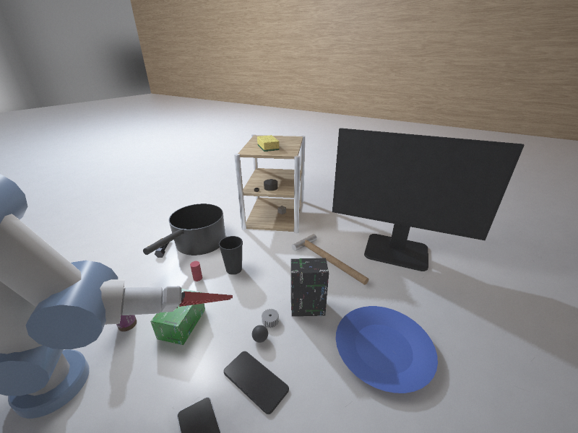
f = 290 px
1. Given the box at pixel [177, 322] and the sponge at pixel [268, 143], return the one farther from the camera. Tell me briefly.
The sponge, I'd say.
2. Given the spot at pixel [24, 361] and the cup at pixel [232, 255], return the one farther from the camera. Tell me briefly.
The cup at pixel [232, 255], I'd say.
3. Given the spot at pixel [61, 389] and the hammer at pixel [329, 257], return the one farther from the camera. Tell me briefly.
The hammer at pixel [329, 257], I'd say.
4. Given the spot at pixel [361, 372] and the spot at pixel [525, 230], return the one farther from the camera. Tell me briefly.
The spot at pixel [525, 230], I'd say.
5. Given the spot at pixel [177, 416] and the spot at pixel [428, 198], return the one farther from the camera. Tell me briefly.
The spot at pixel [428, 198], I'd say.
